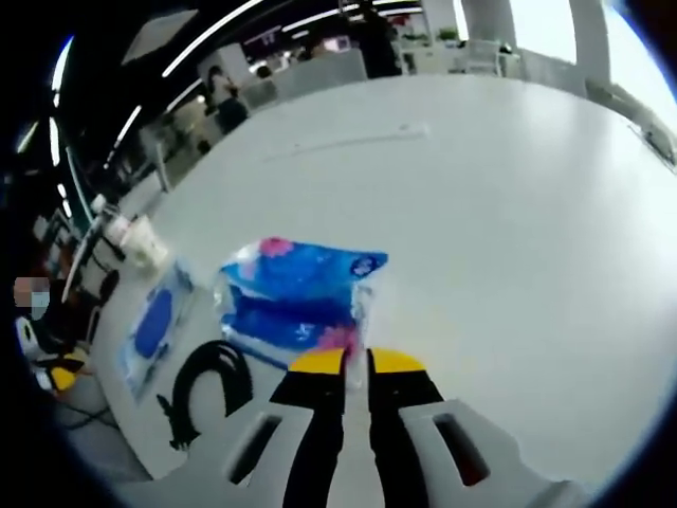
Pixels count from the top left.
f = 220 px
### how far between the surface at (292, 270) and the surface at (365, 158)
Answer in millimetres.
187

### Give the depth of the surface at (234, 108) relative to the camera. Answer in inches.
98.8

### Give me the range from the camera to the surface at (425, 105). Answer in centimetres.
37.8

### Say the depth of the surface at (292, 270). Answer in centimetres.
18.4

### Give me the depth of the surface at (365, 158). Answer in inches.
11.3

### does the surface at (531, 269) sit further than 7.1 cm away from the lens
yes

